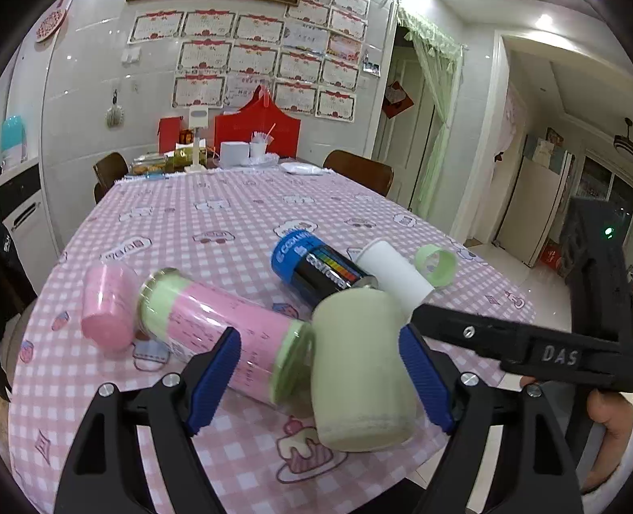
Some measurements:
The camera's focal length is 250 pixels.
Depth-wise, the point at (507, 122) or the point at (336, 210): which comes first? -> point at (336, 210)
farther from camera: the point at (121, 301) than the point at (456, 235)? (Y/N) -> N
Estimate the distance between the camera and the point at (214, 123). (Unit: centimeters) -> 108.2
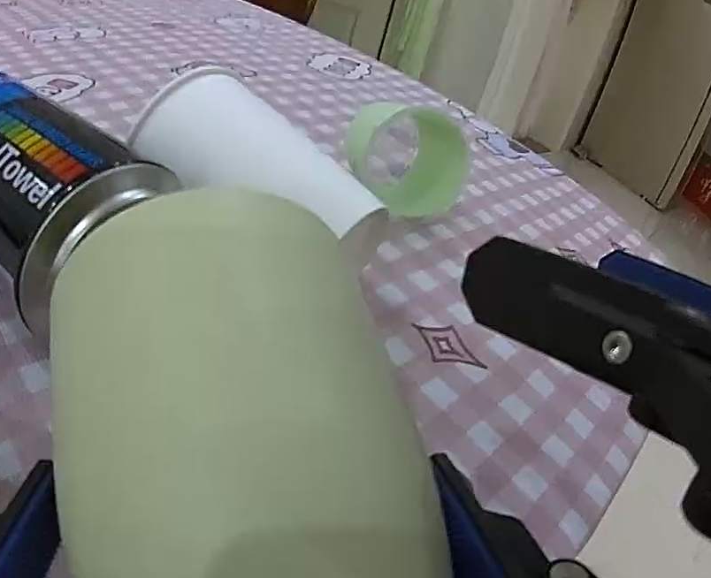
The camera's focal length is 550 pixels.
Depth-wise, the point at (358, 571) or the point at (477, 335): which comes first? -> point at (358, 571)
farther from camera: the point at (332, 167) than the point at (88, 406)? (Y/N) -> Y
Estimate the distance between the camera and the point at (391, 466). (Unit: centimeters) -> 9.1
